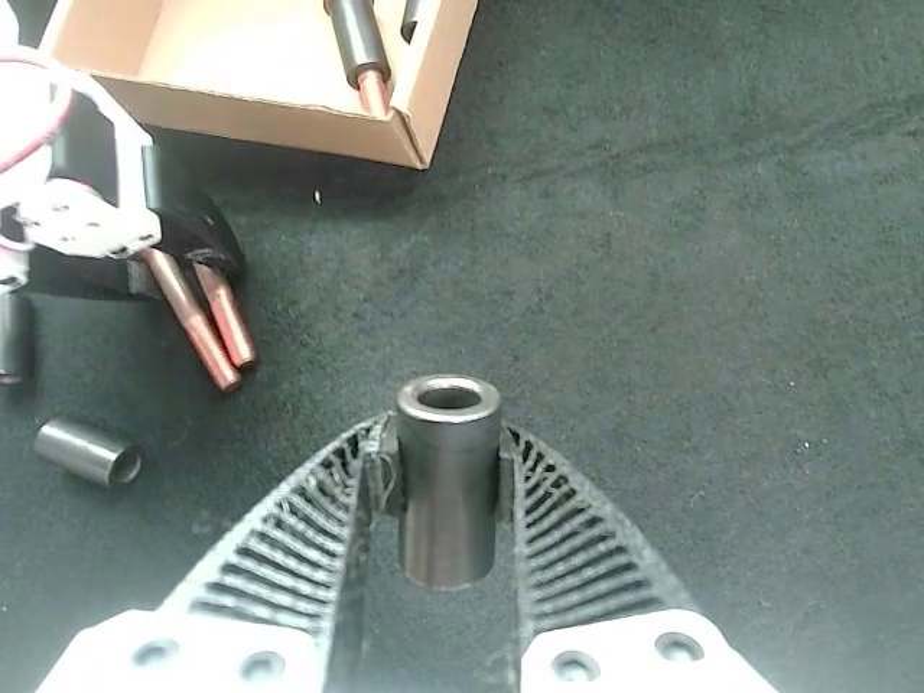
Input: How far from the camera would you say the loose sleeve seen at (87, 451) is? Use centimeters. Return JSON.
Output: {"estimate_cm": 24.5}
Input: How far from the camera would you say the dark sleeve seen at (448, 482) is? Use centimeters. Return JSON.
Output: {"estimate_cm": 12.3}
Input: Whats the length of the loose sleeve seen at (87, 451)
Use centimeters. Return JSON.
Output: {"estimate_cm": 4.0}
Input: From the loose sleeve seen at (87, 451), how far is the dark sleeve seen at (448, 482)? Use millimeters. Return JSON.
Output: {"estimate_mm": 183}
